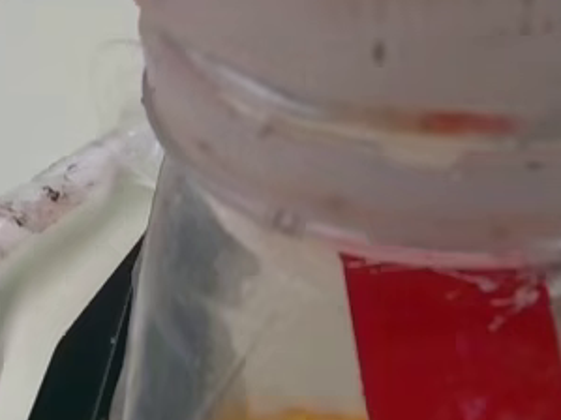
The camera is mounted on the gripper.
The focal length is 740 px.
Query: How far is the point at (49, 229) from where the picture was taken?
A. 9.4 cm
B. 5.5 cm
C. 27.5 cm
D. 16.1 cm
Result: C
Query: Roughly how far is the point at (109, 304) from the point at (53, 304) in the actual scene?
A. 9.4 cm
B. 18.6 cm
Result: B
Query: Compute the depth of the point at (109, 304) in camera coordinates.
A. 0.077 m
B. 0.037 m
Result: A
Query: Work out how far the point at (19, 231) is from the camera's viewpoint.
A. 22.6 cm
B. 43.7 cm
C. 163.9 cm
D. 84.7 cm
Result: A
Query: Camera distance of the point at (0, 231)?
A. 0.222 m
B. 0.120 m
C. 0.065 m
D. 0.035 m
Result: A
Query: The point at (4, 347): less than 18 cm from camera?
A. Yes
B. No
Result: B
